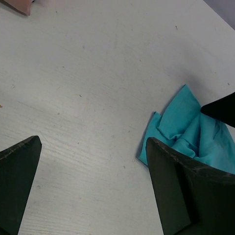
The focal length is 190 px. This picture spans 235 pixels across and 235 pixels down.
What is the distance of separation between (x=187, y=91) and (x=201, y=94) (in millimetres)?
59

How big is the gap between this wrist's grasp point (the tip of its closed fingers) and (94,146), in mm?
121

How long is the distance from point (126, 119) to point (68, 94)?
0.10 m

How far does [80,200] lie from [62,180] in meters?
0.04

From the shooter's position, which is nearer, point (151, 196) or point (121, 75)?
point (151, 196)

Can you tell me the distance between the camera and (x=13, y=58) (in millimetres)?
231

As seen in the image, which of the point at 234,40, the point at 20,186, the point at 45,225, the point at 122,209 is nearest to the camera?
the point at 20,186

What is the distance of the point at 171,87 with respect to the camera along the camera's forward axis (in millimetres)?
389

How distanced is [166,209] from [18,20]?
0.28 meters

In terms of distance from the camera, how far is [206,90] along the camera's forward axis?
0.46 metres

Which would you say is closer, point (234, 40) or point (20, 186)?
point (20, 186)

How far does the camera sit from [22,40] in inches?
9.57

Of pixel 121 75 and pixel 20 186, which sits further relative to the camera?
pixel 121 75

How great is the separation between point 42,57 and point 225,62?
1.589 ft

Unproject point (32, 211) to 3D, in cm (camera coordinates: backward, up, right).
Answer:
(-20.4, -10.6, -9.5)

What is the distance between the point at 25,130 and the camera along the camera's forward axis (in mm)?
220

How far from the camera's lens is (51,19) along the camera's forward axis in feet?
0.90

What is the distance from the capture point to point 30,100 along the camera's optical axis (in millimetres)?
231

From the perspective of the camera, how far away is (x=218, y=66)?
51.4cm

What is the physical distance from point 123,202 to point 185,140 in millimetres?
152

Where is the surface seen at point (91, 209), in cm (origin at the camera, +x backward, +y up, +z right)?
(-24.3, -11.8, -3.4)

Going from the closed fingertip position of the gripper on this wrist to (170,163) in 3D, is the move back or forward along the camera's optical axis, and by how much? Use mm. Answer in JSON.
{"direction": "back", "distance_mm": 48}

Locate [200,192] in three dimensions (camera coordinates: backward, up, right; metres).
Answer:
(-0.071, -0.027, 0.029)

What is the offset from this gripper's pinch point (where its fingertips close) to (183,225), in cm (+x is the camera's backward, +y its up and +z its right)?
(6.2, -2.9, 4.8)

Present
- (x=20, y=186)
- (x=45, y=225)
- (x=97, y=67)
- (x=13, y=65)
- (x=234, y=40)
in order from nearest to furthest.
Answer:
(x=20, y=186) → (x=45, y=225) → (x=13, y=65) → (x=97, y=67) → (x=234, y=40)

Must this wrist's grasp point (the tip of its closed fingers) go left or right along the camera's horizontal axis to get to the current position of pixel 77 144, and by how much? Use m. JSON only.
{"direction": "left", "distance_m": 0.034}

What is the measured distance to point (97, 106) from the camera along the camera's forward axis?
0.933 ft
